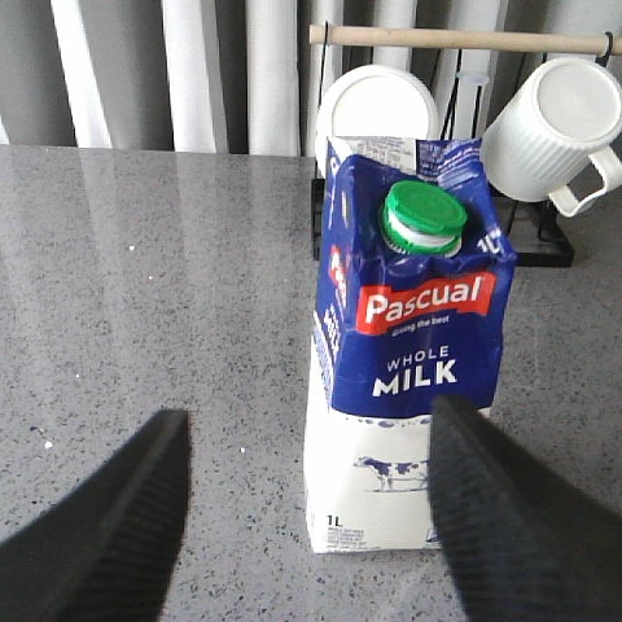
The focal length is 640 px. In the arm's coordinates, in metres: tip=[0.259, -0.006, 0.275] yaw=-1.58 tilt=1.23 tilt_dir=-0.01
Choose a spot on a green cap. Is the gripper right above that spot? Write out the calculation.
Green cap: pixel (421, 219)
Spot straight below the gripper: below the image
Error right in the image ~ 0.035 m
Error up in the image ~ 0.116 m
Image right, in the arm's axes = (cos(yaw), sin(yaw)) = (cos(-1.58), sin(-1.58)) = (-0.009, -1.000)
Image up, in the arm's axes = (-sin(yaw), cos(yaw)) = (1.000, -0.009)
Move = error right * image right + error up * image up = 0.035 * (-0.009, -1.000) + 0.116 * (1.000, -0.009) = (0.116, -0.036) m
New position = tip + move = (0.259, -0.006) + (0.116, -0.036) = (0.375, -0.042) m
Length of the move = sqrt(0.116**2 + (-0.036)**2) = 0.121 m
Lined up (within 0.02 m)? 0.121 >= 0.02, so no
